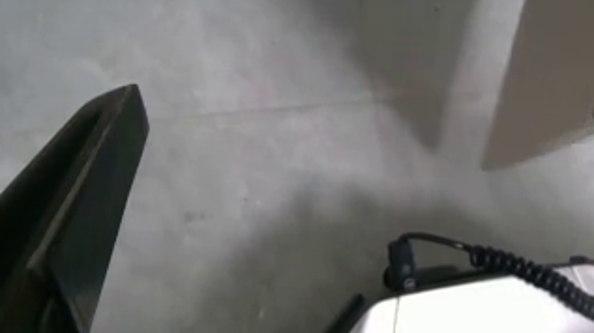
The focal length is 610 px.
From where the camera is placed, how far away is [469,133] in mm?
864

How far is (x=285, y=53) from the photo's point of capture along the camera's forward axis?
0.861 m

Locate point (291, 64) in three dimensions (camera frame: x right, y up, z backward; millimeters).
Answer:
(-7, 146, -860)

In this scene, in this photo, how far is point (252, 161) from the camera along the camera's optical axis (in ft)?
2.720

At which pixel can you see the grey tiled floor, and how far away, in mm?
[218,47], 854 mm

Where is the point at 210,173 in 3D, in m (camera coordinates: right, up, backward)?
(-0.114, -0.008, -0.821)

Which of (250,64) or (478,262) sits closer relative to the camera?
(478,262)

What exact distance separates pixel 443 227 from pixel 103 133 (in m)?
0.739

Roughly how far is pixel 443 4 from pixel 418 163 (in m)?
0.251

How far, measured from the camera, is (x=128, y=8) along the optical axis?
2.792 feet

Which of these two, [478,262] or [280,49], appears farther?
[280,49]

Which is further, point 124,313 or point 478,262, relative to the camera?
point 124,313

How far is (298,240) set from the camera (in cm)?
81.4

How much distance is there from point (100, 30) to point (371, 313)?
551 mm

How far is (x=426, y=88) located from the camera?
872mm

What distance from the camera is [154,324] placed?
2.557 feet

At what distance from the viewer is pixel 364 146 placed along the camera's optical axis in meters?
0.847

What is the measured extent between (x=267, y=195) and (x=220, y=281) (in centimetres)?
12.6
